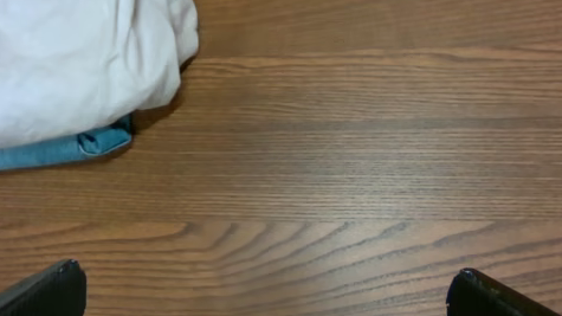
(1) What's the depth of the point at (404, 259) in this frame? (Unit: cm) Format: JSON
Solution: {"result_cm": 30.9}
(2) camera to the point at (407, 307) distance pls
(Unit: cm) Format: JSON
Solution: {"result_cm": 29.8}
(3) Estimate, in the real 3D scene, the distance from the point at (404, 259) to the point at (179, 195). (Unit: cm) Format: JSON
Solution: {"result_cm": 19.4}
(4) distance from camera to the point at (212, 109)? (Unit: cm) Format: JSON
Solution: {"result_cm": 35.8}
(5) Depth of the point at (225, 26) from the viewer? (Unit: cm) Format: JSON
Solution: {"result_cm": 38.5}
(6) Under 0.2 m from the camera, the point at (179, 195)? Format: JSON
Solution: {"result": false}
